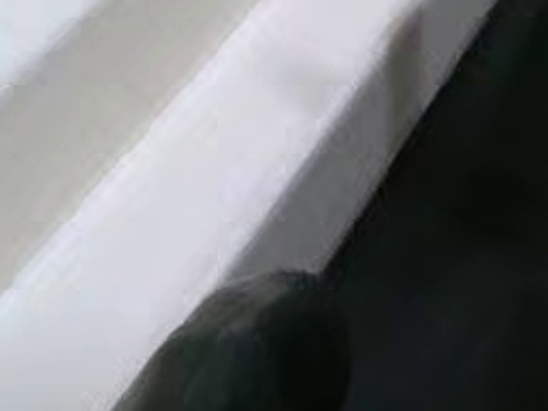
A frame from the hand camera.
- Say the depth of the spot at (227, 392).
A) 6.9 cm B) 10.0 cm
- A)
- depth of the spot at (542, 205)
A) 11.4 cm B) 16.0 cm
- B)
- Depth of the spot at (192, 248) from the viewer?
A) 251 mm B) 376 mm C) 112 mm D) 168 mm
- C)
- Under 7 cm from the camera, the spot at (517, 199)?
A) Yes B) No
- B)
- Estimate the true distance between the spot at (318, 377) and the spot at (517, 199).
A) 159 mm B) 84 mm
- B)
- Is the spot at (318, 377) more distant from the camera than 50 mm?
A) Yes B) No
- A)
